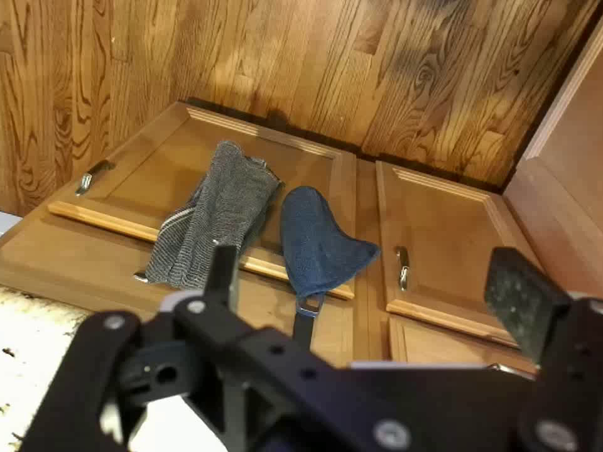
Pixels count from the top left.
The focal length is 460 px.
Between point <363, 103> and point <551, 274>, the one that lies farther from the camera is point <363, 103>.
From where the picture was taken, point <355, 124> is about 130.5 centimetres away.
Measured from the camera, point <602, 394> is 8.2 centimetres away.
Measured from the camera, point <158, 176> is 87.6 centimetres away.
